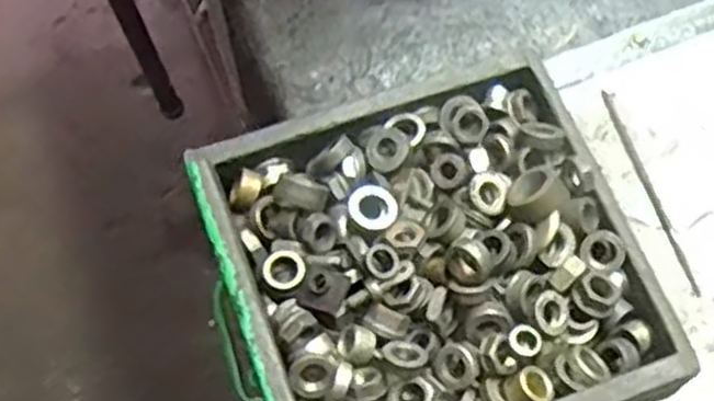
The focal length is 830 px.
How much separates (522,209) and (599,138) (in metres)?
0.165

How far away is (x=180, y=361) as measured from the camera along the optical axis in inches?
56.37

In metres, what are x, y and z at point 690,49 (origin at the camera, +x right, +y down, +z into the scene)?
(0.277, -0.124, 0.679)

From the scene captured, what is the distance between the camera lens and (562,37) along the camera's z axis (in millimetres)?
724

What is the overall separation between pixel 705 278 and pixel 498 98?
0.665 feet

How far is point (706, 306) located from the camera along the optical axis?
1.890 feet

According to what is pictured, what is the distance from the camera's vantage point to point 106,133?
5.595 ft

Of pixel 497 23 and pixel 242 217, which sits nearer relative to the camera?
pixel 242 217

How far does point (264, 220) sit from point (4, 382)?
135.9 cm

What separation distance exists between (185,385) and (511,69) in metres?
1.026

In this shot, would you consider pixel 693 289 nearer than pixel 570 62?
Yes

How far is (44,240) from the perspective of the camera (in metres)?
1.671

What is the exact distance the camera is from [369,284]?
1.668 feet

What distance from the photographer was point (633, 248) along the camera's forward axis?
0.510 m

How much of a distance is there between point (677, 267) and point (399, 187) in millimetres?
225

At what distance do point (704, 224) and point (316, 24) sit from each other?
1.202ft

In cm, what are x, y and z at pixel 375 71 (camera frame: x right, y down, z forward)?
(1.8, -10.8, 72.2)

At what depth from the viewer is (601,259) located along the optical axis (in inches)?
20.29

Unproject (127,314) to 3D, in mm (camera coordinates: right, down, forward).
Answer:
(-453, 233, 1680)

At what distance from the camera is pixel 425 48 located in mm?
730
